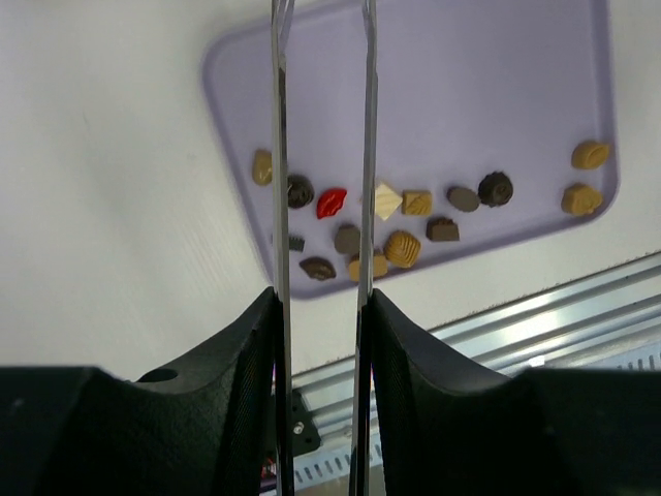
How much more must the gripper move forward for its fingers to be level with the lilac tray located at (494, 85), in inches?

8.7

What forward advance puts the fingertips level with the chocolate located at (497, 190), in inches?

6.4

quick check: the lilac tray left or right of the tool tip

right

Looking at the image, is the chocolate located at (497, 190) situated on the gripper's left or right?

right

